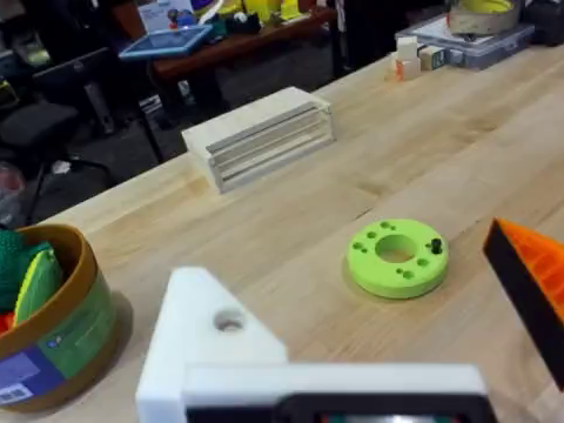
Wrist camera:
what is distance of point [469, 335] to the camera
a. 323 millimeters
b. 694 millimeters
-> a.
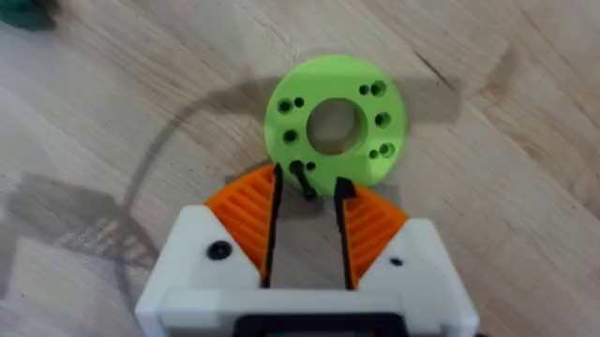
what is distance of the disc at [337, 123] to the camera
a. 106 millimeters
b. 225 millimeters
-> b.
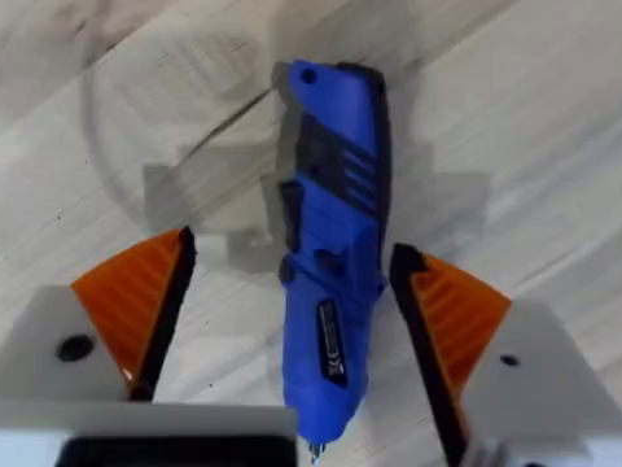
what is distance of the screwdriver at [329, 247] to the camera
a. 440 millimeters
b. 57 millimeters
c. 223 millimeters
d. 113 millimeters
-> c.
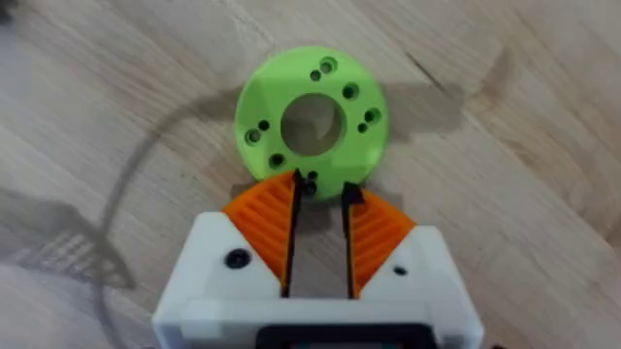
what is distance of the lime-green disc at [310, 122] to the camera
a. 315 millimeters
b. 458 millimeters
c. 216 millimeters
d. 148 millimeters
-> c.
